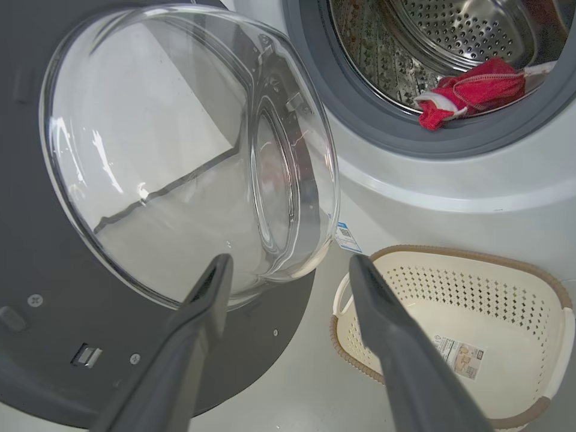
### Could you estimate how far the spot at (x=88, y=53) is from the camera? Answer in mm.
202 millimeters

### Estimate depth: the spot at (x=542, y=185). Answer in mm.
343 millimeters

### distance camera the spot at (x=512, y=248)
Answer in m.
0.414 meters

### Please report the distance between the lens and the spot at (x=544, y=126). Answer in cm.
30.6 centimeters

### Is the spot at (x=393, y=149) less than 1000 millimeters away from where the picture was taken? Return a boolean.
true

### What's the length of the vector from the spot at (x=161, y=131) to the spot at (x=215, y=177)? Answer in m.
0.053 meters

